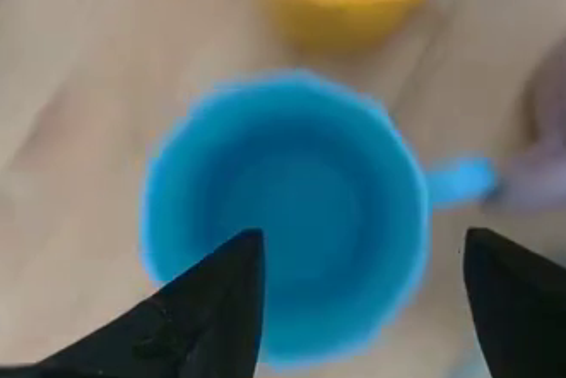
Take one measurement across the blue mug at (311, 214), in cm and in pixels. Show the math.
True size ≈ 8.7 cm
Edge pixels: (181, 119), (414, 290)
Size in the image = √((414 - 181)² + (290 - 119)²) = 289 px
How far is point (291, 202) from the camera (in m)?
0.244
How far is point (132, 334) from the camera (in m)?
0.065
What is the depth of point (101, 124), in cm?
26.4
